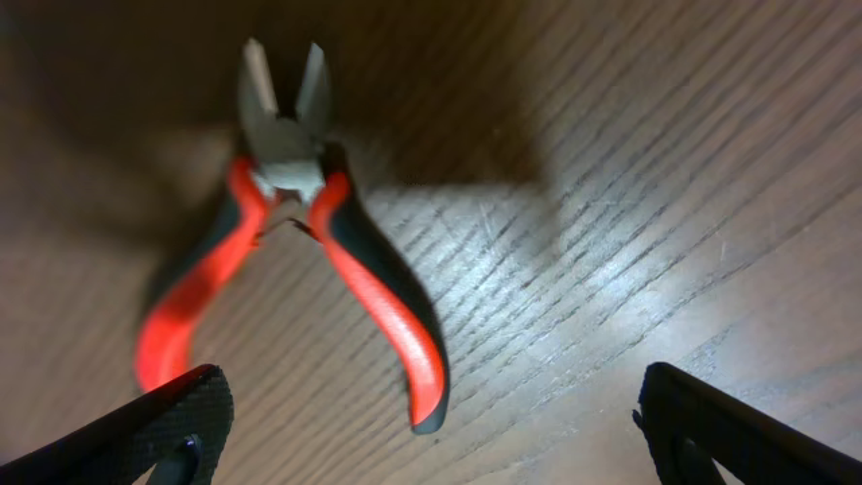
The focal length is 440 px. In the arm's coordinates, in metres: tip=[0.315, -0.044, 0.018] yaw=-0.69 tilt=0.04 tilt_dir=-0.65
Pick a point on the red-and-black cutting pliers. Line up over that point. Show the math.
Red-and-black cutting pliers: at (286, 140)
Spot straight below the gripper: (423, 345)
Offset right in the picture ≈ -0.028 m
Offset up in the picture ≈ 0.052 m
Picture right, in the arm's axes = (cos(yaw), sin(yaw)) = (cos(-0.69), sin(-0.69)) = (0.771, -0.637)
Picture up, in the arm's axes = (-sin(yaw), cos(yaw)) = (0.637, 0.771)
Move = offset right × picture right + offset up × picture up = -0.028 × (0.771, -0.637) + 0.052 × (0.637, 0.771) = (0.012, 0.058) m
Target = tip + move = (0.315, -0.044) + (0.012, 0.058) = (0.327, 0.014) m
Length of the move = √(0.012² + 0.058²) = 0.059 m
Lined up before moving (within 0.02 m)? 0.059 ≥ 0.02, so no
